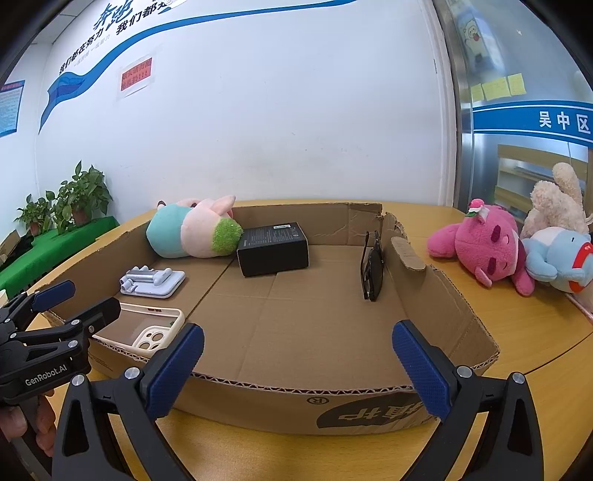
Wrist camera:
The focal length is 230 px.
Estimate the camera's range to the grey phone stand @ x=152, y=282. In cm, please.
28.4
Is the distance from the camera to the shallow cardboard box @ x=444, y=295 smaller than the distance from the camera to the teal-and-pink plush @ x=189, y=231? Write 1 for yes and 0 for no.
1
Distance to the black box @ x=275, y=248 exceeds distance to the cream phone case @ x=148, y=329 by how much? In cm, please.
10.2
If I'm looking through this camera, how far away is the pink plush @ x=486, y=248? In cm, please.
25.5
What is the distance between the camera and pixel x=262, y=340? In cm, please.
21.4
in the picture how much farther away pixel x=396, y=283 is than pixel x=346, y=381
In cm, please.
11.7
Camera-to-pixel x=361, y=386 range? In cm, please.
16.0
